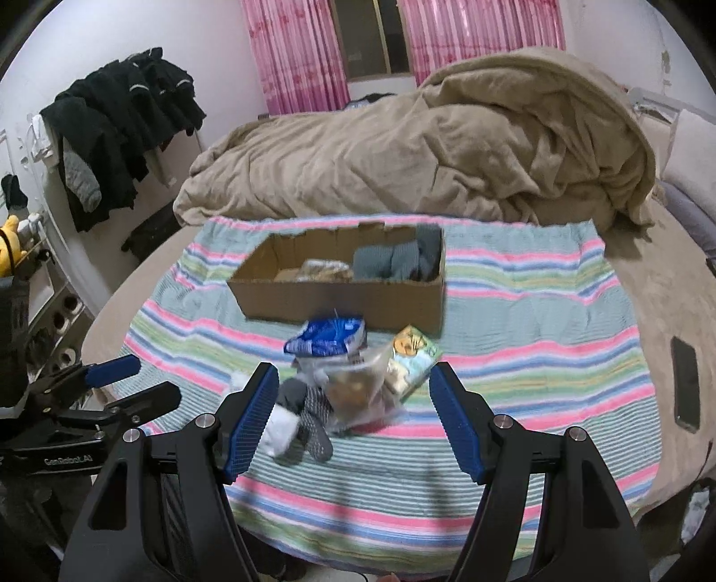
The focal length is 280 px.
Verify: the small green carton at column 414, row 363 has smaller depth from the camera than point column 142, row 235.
Yes.
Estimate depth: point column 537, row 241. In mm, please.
359
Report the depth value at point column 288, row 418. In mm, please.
205
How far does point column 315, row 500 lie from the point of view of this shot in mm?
195
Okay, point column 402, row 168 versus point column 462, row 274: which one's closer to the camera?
point column 462, row 274
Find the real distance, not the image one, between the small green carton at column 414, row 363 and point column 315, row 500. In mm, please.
159
